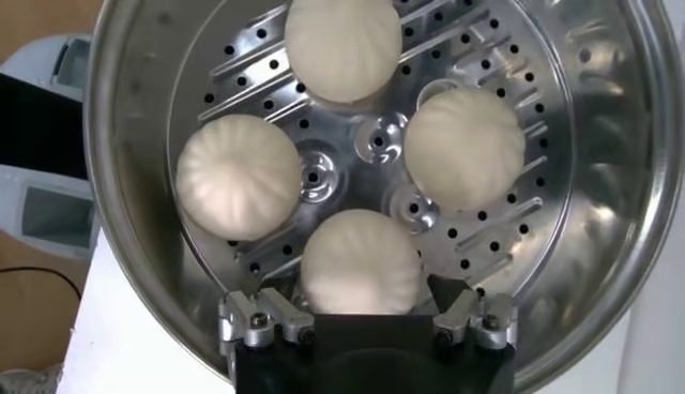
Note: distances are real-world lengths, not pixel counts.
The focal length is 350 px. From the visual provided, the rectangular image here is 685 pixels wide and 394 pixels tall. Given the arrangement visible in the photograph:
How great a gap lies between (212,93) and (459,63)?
17.2 centimetres

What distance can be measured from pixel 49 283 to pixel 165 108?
48.04 inches

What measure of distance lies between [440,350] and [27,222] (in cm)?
109.3

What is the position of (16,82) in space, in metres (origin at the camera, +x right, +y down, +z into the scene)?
(-0.588, -0.206, 0.622)

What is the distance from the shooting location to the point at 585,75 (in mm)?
220

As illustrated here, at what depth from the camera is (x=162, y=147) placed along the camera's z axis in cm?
22.4

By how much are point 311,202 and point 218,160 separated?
6.7 cm

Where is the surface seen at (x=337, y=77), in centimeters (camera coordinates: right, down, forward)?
(-0.5, -7.4, 21.5)

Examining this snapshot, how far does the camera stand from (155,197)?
207mm

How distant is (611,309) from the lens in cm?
17.0

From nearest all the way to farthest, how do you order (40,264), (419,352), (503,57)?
1. (419,352)
2. (503,57)
3. (40,264)

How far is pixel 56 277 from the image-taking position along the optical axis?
1084 millimetres

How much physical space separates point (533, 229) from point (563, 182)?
0.038 metres

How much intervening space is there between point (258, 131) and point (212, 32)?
8.6cm

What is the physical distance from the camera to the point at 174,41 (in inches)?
8.56

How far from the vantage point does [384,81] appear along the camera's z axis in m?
0.225

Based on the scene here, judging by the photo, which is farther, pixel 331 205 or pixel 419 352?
pixel 331 205

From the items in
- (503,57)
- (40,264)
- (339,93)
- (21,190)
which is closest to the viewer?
(339,93)

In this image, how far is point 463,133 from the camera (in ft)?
0.648

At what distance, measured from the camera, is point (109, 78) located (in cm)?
17.1

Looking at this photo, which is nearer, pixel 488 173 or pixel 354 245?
pixel 488 173

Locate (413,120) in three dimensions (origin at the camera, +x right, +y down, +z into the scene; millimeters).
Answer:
(43, -50, 223)

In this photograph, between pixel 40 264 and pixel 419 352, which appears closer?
pixel 419 352
